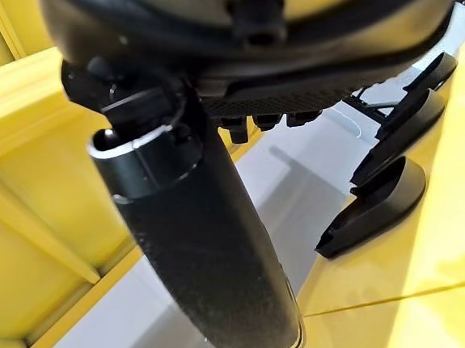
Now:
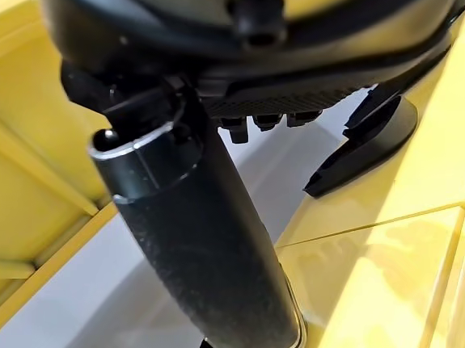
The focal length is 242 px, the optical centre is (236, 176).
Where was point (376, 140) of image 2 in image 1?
[388, 201]
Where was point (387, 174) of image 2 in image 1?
[405, 238]
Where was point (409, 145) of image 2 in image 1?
[422, 207]
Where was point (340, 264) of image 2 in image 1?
[369, 346]
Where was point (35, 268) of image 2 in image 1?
[26, 346]
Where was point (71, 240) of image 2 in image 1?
[68, 312]
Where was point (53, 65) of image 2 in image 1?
[75, 142]
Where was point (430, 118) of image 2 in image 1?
[439, 178]
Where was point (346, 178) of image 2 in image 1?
[360, 239]
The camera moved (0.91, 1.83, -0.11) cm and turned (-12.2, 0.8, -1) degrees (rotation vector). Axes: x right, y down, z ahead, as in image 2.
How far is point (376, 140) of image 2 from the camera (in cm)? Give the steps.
Same point in image 1: (388, 201)
Lens distortion: small
With the camera's turn undone = (388, 201) rotated by (12.2, -0.8, 1) degrees = (383, 152)
Shift in y = 152 − 140 = 12 px
Pixels from centre = 152 − 176 = -24 px
Depth = (focal length × move down − pixels from centre × move ahead) ÷ shift = (242 × 1.83 − (-24) × (-0.11)) ÷ 12 = (442.86 − 2.64) ÷ 12 = 440.22 ÷ 12 = 36.7 cm
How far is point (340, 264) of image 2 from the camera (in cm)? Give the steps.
Same point in image 1: (369, 346)
Lens distortion: small
With the camera's turn undone = (369, 346) rotated by (12.2, -0.8, 1) degrees = (348, 279)
Shift in y = 279 − 264 = 15 px
Pixels from centre = 279 − 176 = 103 px
Depth = (focal length × move down − pixels from centre × move ahead) ÷ shift = (242 × 1.83 − 103 × (-0.11)) ÷ 15 = (442.86 − (-11.33)) ÷ 15 = 454.19 ÷ 15 = 30.3 cm
